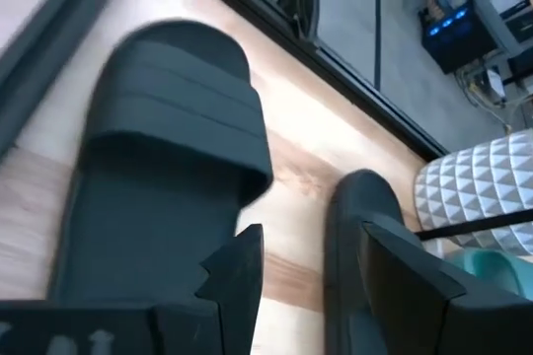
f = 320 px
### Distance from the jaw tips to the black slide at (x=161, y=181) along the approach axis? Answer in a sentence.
Depth-wise, along the approach, the black slide at (x=161, y=181) lies in front of the fingers by 0.052 meters.

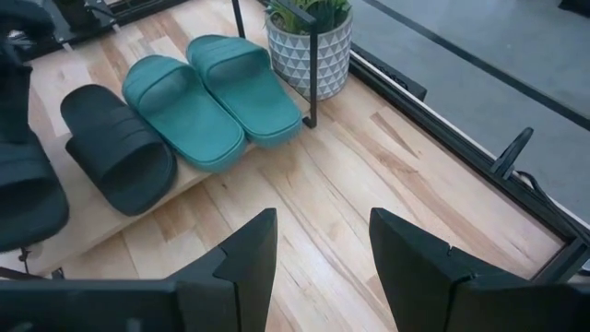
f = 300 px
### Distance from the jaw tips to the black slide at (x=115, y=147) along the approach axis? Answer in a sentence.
Depth-wise, along the approach, the black slide at (x=115, y=147) lies in front of the fingers by 0.241 meters.

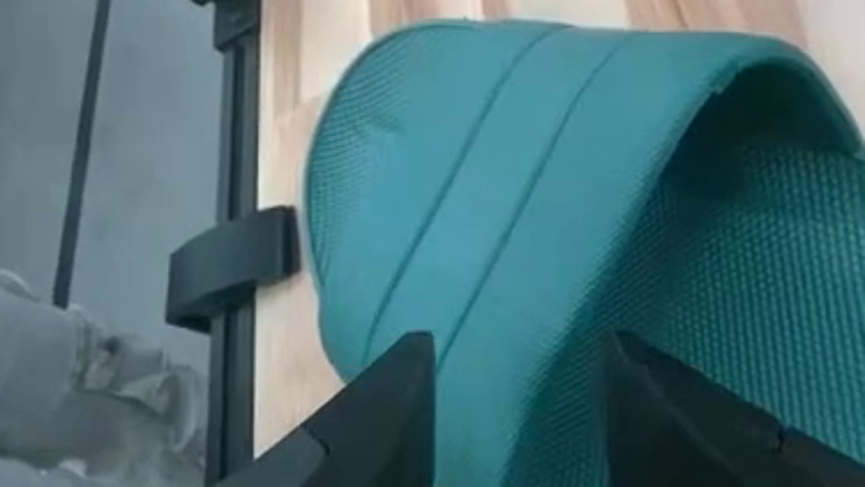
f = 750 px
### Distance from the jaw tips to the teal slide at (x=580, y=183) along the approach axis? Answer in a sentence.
Depth-wise, along the approach, the teal slide at (x=580, y=183) lies in front of the fingers by 0.021 meters.

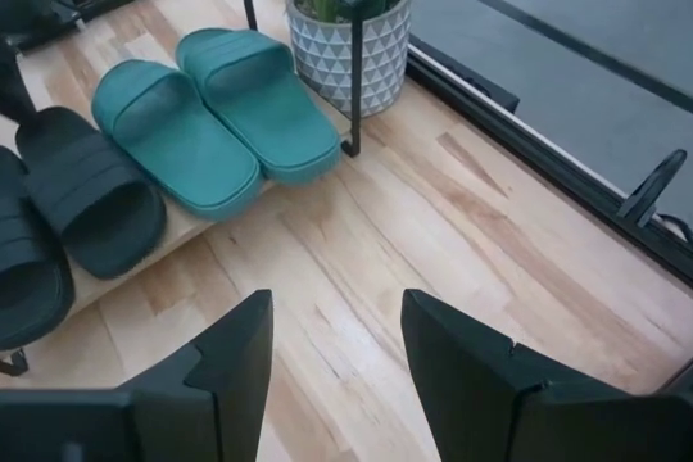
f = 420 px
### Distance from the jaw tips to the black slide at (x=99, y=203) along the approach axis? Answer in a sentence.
Depth-wise, along the approach, the black slide at (x=99, y=203) lies in front of the fingers by 0.257 meters.

